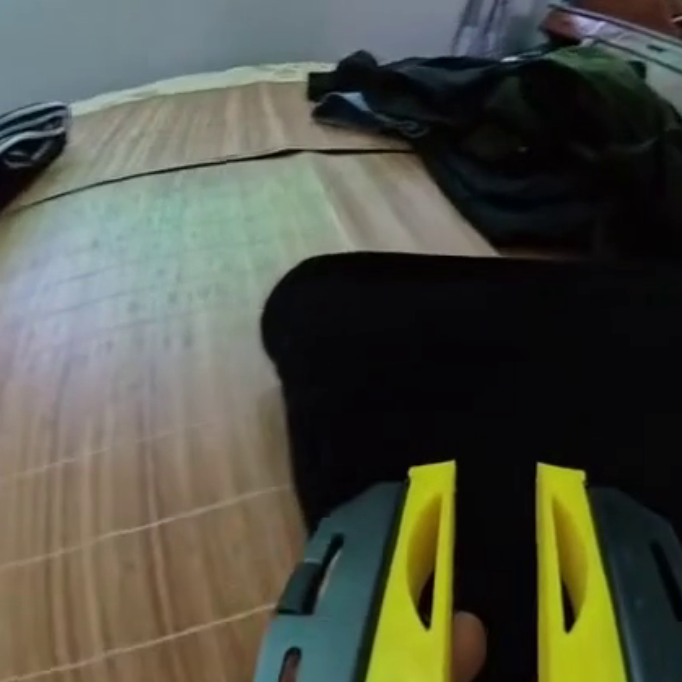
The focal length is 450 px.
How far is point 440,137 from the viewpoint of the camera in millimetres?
865

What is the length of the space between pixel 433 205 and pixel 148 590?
61.5cm

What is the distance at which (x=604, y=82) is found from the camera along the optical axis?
0.575 metres

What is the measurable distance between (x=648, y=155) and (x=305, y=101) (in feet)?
2.906

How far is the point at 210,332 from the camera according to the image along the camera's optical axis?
1.513 ft

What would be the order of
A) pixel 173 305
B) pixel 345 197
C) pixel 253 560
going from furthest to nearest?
pixel 345 197, pixel 173 305, pixel 253 560

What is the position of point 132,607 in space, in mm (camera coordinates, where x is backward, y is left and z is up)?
(-262, 151, -158)

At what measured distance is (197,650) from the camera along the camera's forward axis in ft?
0.790

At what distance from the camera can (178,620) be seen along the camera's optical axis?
25.5cm

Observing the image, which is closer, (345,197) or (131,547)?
(131,547)

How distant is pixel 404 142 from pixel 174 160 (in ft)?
1.413

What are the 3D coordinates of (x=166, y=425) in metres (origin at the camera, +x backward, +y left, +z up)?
(-0.376, 0.147, -0.061)

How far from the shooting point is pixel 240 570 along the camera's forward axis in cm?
28.0

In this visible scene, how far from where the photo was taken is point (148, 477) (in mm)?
338

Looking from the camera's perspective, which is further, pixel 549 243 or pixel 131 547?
pixel 549 243

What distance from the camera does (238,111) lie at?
43.85 inches

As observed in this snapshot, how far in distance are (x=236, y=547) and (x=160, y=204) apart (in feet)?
1.861

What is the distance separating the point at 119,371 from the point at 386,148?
25.70 inches

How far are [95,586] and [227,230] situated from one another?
45.3 cm

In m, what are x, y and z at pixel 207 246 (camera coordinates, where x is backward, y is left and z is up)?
(-0.587, 0.169, 0.121)

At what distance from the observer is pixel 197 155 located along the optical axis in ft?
2.800

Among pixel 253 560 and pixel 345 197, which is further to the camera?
pixel 345 197

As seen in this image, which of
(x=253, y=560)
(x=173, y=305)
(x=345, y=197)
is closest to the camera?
(x=253, y=560)
